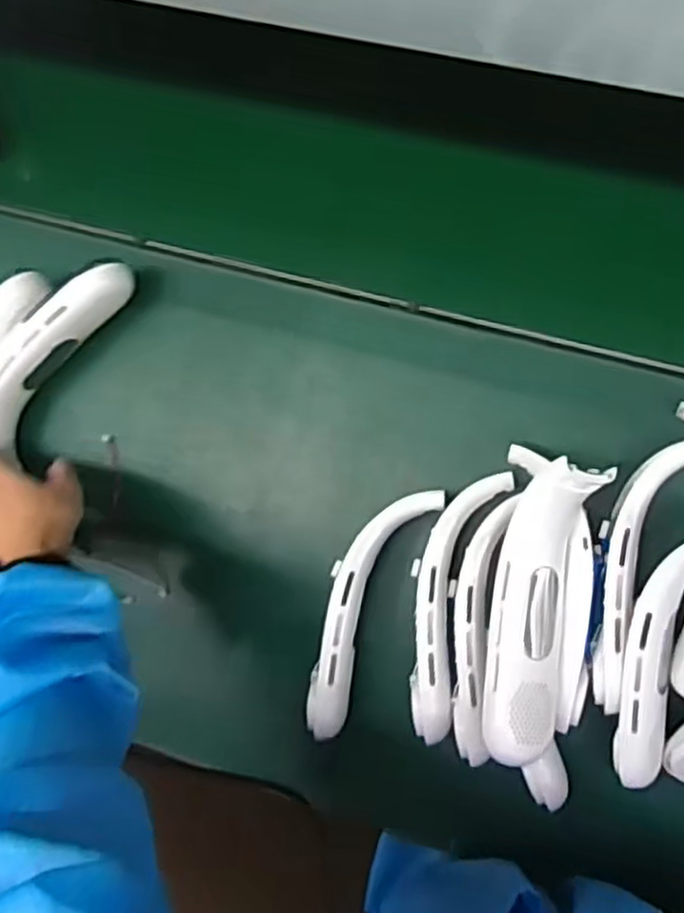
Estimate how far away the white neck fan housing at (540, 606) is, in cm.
49.5
